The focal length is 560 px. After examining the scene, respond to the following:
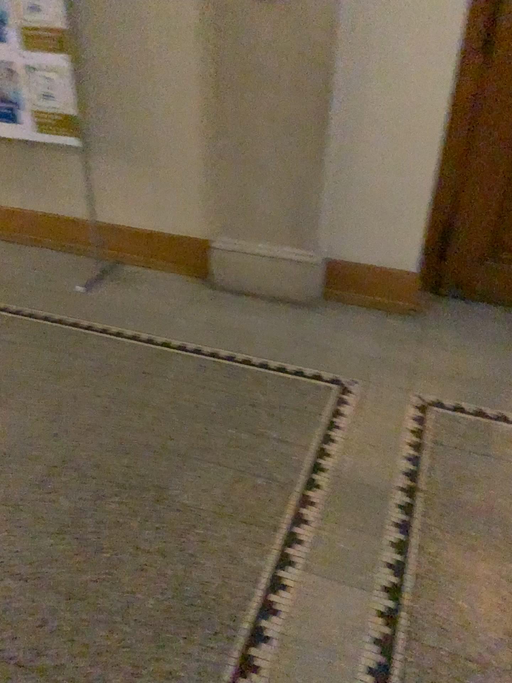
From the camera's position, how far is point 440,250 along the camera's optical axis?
121 inches

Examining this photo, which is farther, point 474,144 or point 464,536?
point 474,144

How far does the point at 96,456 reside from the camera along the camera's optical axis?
2.01 meters

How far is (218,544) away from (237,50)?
2134mm

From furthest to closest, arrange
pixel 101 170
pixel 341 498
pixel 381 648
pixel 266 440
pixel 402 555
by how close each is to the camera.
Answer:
pixel 101 170 > pixel 266 440 > pixel 341 498 > pixel 402 555 > pixel 381 648

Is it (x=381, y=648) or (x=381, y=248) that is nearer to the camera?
(x=381, y=648)

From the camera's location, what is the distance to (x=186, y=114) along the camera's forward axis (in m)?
2.93

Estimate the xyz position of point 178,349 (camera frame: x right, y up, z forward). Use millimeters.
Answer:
(-357, -72, 2637)

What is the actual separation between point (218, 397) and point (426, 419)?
2.74 feet

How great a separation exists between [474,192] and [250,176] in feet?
3.75

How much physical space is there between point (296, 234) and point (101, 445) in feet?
4.85

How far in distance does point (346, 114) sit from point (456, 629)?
7.04ft

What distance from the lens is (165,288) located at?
3.20 metres

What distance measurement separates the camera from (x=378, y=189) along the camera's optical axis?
2777mm

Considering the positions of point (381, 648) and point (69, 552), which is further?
point (69, 552)

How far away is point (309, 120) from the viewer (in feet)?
8.57

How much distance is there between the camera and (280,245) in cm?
297

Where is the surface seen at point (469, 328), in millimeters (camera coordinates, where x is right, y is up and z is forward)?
(1101, 30, 2900)

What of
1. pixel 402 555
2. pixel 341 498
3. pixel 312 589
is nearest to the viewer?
pixel 312 589

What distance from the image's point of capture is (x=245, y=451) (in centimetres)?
205

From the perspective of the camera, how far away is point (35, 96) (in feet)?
9.46

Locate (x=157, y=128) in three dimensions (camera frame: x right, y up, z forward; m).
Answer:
(-0.52, 1.10, 3.03)

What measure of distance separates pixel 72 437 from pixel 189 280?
56.2 inches
